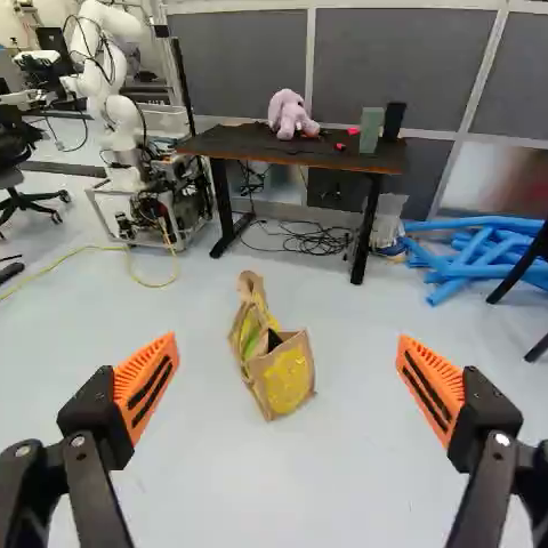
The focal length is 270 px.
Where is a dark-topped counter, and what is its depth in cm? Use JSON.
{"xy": [222, 142], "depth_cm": 138.6}
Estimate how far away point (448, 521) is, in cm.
76.9
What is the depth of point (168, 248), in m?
1.796
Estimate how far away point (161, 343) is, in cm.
16.2
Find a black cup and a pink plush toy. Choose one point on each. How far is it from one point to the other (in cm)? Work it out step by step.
Black cup: at (394, 121), depth ≈ 130.6 cm
Pink plush toy: at (289, 112), depth ≈ 139.2 cm
Gap in the image plane ≈ 51.2 cm
Depth gap = 139.2 - 130.6 = 8.6 cm
Distance = sqrt(gap in the image plane^2 + depth gap^2) = sqrt(51.2^2 + 8.6^2) = 51.9 cm
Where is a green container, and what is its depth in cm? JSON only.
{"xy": [371, 128], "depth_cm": 117.0}
